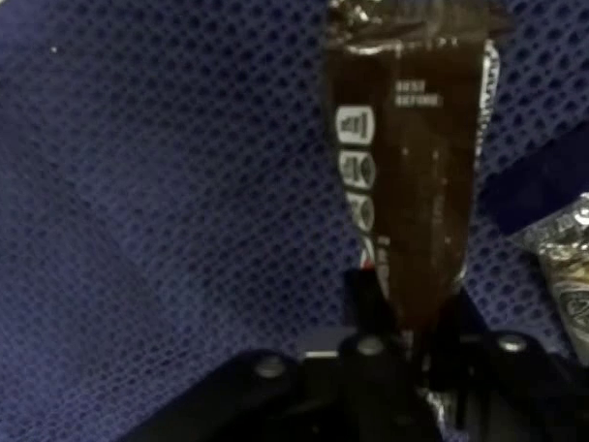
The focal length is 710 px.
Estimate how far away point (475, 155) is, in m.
0.130
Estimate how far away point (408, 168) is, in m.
0.131
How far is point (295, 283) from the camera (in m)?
0.220
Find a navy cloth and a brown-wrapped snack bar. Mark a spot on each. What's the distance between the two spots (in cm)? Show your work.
Navy cloth: pixel (75, 230), depth ≈ 22.5 cm
Brown-wrapped snack bar: pixel (410, 46), depth ≈ 12.1 cm
Difference across the image ≈ 9.1 cm
Depth difference = 22.5 − 12.1 = 10.4 cm
Straight-line distance = √(difference across the image² + depth difference²) = √(9.1² + 10.4²) = 13.8 cm
